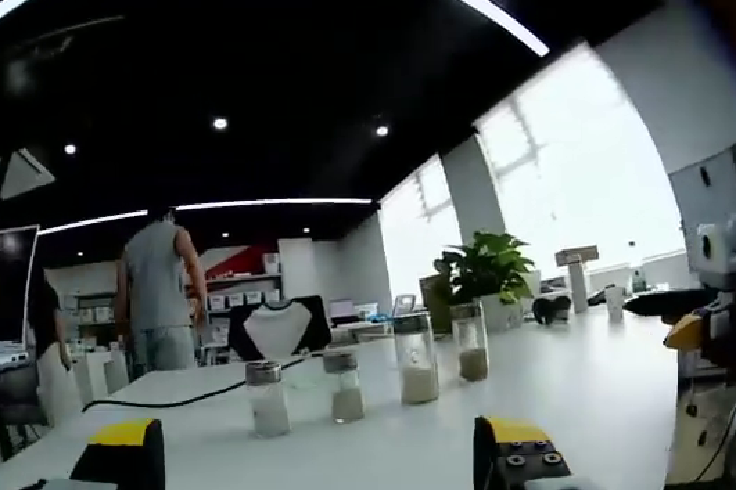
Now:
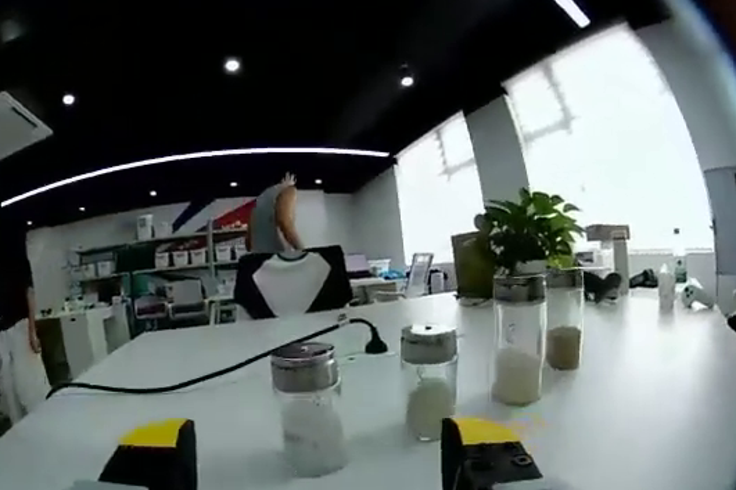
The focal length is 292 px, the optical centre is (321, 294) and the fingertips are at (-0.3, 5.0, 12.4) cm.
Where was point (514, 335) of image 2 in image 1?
[418, 356]
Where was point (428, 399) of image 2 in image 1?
[347, 399]
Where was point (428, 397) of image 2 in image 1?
[347, 398]
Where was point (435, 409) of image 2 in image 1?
[352, 404]
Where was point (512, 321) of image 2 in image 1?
[415, 347]
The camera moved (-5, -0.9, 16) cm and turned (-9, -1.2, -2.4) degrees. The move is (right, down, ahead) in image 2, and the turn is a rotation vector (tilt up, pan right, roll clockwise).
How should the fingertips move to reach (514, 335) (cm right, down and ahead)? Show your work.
Match in image 1: (418, 356)
Lens distortion: too large to triangulate
Depth ≈ 21.5 cm
Right of the camera ≈ 17.1 cm
Down from the camera ≈ 3.6 cm
Offset = (right, down, depth) − fingertips = (17.1, 3.6, 21.5) − (-0.3, 5.0, 12.4) = (17.4, -1.4, 9.1) cm
Between the fingers? no
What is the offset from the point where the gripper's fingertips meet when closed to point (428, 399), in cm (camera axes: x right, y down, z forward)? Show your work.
Match in image 1: (347, 399)
Lens distortion: too large to triangulate
Depth ≈ 19.8 cm
Right of the camera ≈ 8.1 cm
Down from the camera ≈ 7.9 cm
Offset = (right, down, depth) − fingertips = (8.1, 7.9, 19.8) − (-0.3, 5.0, 12.4) = (8.4, 2.9, 7.4) cm
Between the fingers? no
